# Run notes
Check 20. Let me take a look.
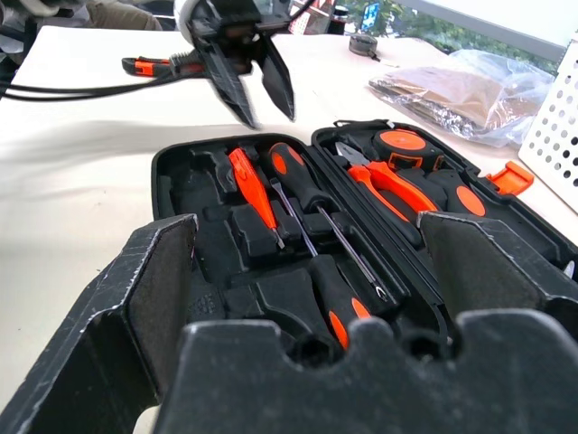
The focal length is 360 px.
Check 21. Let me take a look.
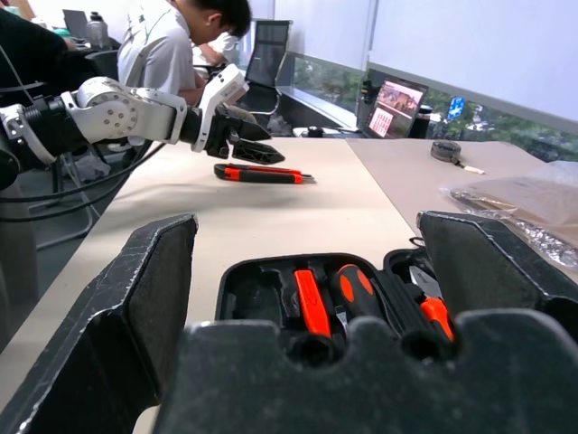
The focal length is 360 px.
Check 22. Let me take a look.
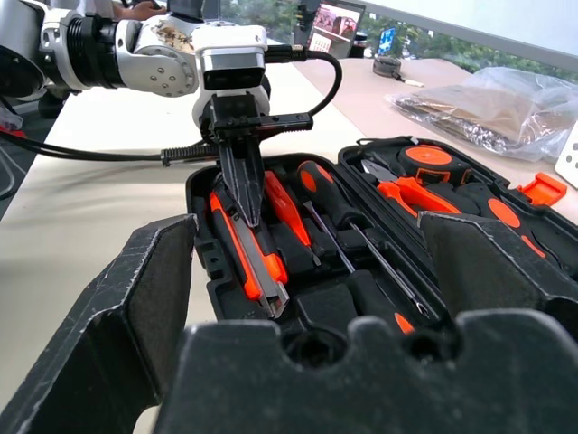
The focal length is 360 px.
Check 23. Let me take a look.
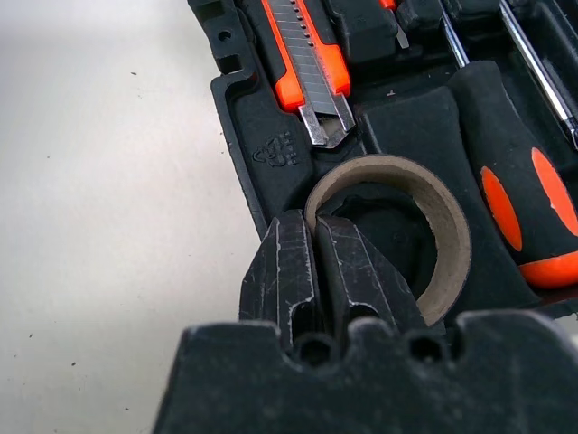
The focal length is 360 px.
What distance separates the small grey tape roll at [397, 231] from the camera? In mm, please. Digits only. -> 129
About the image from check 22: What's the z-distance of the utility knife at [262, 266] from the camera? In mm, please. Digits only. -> 243
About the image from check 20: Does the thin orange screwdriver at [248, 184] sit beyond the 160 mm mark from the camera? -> yes
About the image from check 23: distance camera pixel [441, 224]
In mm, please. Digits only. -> 122
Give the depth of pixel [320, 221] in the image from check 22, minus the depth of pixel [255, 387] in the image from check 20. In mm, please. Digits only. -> 249
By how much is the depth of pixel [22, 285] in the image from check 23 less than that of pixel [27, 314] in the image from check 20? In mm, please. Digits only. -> 71
